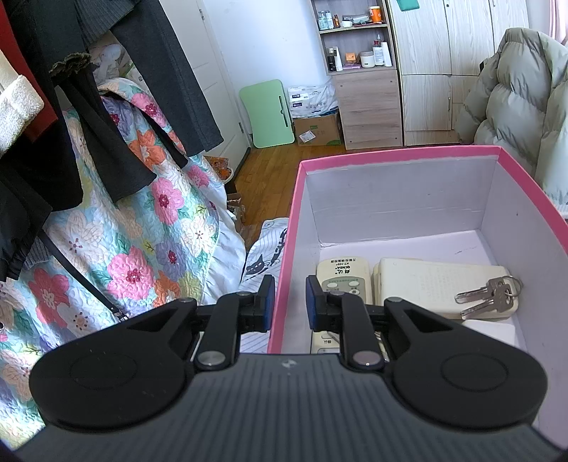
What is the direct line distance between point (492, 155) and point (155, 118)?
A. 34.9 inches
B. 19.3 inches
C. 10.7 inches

A. 34.9 inches

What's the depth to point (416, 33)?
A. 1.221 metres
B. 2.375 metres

A. 1.221 metres

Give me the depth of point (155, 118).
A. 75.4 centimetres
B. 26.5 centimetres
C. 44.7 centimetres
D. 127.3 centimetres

A. 75.4 centimetres

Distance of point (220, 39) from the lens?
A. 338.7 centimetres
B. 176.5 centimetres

B. 176.5 centimetres

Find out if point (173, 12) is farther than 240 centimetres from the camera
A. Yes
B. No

B. No

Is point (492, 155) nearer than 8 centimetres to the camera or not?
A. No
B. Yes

A. No

